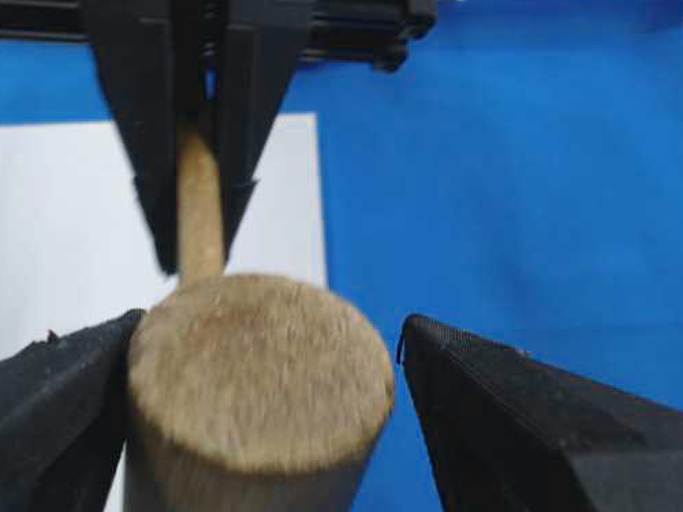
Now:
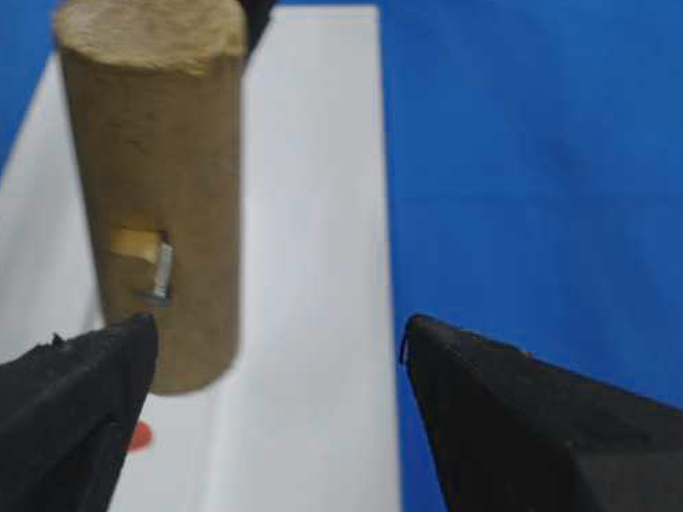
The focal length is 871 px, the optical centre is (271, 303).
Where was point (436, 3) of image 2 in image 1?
[377, 105]
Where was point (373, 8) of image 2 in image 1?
[312, 116]
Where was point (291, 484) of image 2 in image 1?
out of view
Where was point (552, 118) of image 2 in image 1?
[505, 236]
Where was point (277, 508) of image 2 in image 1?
out of view
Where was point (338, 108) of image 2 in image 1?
[276, 234]
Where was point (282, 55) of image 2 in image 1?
hidden
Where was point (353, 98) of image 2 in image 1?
[292, 222]
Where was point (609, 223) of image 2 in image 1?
[573, 362]
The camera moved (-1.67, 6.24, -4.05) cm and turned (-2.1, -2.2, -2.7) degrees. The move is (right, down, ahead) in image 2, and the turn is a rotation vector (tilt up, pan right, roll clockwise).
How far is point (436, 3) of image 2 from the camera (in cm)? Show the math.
Same point in image 1: (377, 105)
Lens distortion: small
With the camera's turn undone = (377, 105) rotated by (2.1, 2.2, 2.7) degrees = (422, 76)
Disparity in y = 76 - 3 = 73 px
Pixels from centre = 76 - 303 = -227 px
Depth = (focal length · move down - pixels from centre · move ahead) / disparity = (871 · 6.24 - (-227) · (-4.05)) / 73 = (5435.04 - 919.35) / 73 = 4515.69 / 73 = 61.9 cm
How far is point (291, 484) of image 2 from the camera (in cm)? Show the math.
Same point in image 1: out of view, so can't triangulate
Estimated depth ≈ 35.5 cm
